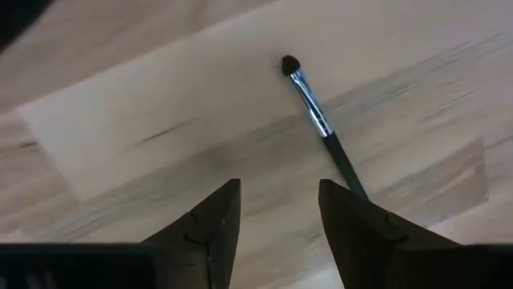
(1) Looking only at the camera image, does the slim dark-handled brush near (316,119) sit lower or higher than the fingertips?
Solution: higher
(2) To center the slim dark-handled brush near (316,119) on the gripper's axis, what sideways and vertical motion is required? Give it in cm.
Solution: right 1.4 centimetres, up 2.9 centimetres
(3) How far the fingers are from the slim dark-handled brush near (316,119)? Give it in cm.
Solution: 3.4 centimetres
